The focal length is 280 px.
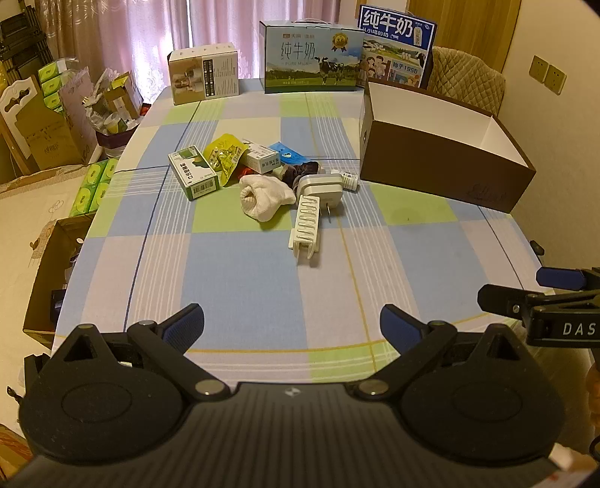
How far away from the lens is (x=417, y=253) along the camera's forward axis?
1.273 feet

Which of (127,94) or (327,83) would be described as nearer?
(327,83)

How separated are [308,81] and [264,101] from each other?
149mm

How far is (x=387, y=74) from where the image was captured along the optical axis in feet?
2.344

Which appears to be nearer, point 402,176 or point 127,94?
point 402,176

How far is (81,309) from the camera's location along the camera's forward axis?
0.294 m

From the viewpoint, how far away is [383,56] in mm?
675

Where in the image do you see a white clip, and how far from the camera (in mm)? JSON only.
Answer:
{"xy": [306, 229], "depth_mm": 347}

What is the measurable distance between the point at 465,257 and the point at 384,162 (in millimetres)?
209

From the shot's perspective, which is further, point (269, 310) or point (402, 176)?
point (402, 176)

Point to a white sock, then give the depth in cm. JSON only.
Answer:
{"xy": [264, 198], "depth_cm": 37.4}

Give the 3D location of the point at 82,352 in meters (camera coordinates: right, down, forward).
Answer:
(-0.069, 0.037, 0.067)

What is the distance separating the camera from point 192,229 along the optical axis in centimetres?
39.4

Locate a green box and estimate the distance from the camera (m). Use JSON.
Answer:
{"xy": [194, 173], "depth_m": 0.433}

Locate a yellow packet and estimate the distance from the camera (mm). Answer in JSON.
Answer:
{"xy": [224, 155], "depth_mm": 465}

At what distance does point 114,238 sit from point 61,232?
0.433 m

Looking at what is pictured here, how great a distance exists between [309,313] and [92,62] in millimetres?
1925

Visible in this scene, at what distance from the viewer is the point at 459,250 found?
0.395 metres

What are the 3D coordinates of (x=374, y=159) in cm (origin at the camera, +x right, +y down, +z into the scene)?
(13.8, -13.6, 45.0)

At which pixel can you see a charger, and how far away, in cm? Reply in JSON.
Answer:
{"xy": [321, 188], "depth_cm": 38.3}

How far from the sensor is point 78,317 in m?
0.287

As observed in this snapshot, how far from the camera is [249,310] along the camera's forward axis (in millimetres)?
322

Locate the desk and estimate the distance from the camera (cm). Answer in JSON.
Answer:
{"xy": [233, 285], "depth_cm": 34.1}
